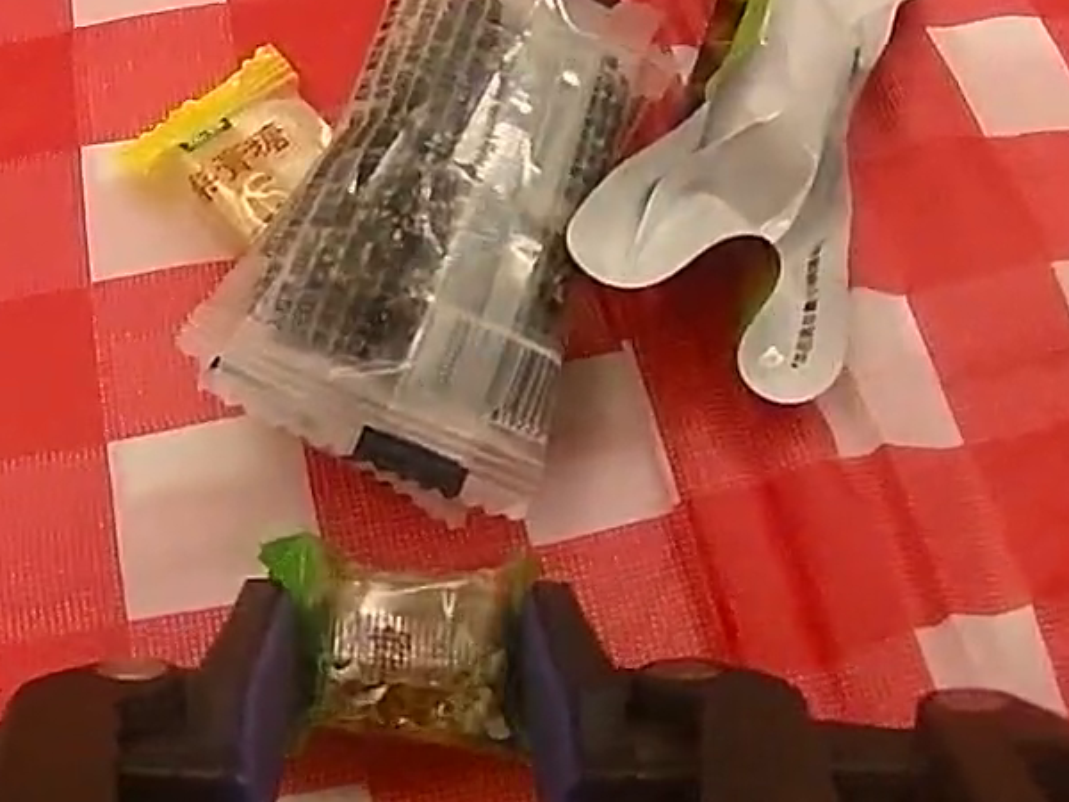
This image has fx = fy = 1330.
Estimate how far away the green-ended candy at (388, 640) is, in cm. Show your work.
True size ≈ 1.9 cm
Edges: (379, 737), (396, 571)
Size in pixels = sqrt((396 - 379)^2 + (737 - 571)^2) = 167 px
Depth = focal length * true size / size in pixels = 1330 * 1.9 / 167 = 15.1 cm
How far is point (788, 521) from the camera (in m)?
0.179
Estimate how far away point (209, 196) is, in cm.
20.0
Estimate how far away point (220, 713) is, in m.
0.101
